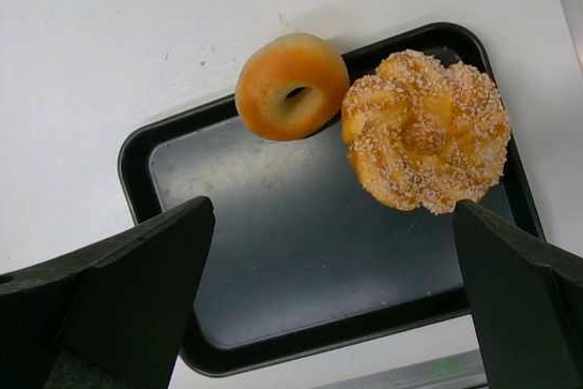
(1) hey which is nearer the gripper tips, the black tray located at (315, 268) or the doughnut located at (293, 84)?
Solution: the doughnut
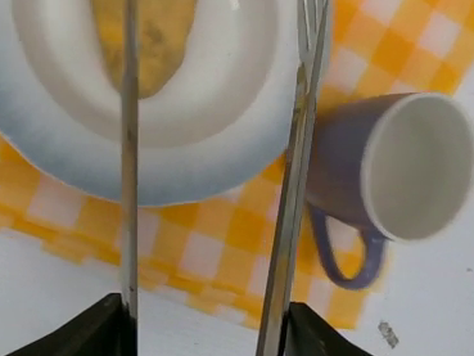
(2) hey which is nearer the gripper tips, the white plate located at (14, 9) or the yellow checked cloth located at (418, 3)?
Solution: the white plate
